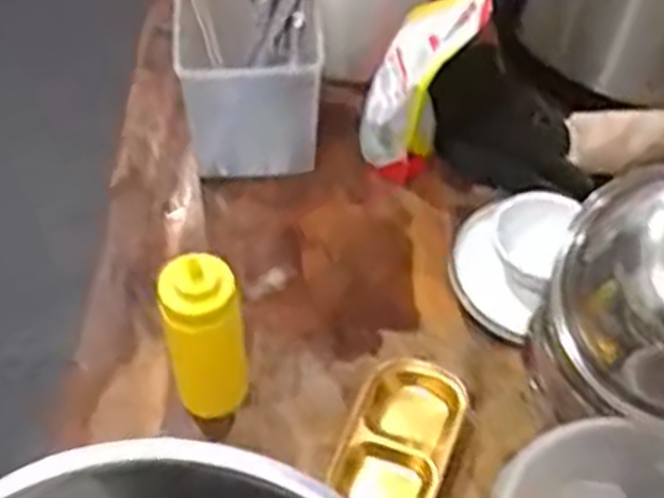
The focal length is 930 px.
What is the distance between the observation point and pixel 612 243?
61.8cm

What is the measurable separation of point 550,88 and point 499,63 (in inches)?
2.39

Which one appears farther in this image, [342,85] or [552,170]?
[342,85]

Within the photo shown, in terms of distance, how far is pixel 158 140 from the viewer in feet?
3.455

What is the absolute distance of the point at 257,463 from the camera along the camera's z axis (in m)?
0.611

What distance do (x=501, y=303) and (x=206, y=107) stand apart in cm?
33.1

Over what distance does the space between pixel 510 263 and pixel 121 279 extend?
373 millimetres

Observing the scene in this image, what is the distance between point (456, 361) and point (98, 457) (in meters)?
0.353

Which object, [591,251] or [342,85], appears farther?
[342,85]

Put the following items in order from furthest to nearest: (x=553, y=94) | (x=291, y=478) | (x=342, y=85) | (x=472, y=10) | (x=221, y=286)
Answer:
(x=342, y=85)
(x=553, y=94)
(x=472, y=10)
(x=221, y=286)
(x=291, y=478)

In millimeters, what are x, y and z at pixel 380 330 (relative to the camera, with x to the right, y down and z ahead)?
(44, 74, 846)

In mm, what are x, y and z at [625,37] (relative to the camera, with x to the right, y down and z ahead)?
(320, -230, 1047)

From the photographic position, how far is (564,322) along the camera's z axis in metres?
0.667

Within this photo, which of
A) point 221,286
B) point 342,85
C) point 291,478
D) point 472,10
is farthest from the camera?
point 342,85

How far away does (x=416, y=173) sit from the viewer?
959mm

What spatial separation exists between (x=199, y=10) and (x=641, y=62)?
48.6 centimetres

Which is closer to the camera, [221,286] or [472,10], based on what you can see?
[221,286]

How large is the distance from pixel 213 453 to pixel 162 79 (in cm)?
55.9

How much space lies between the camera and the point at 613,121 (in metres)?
0.937

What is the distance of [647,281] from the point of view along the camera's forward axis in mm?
594

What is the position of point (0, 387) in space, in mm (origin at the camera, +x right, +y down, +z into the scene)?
(-564, 236, 1556)

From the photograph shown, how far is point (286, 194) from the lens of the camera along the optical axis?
919 mm

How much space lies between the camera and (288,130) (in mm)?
906
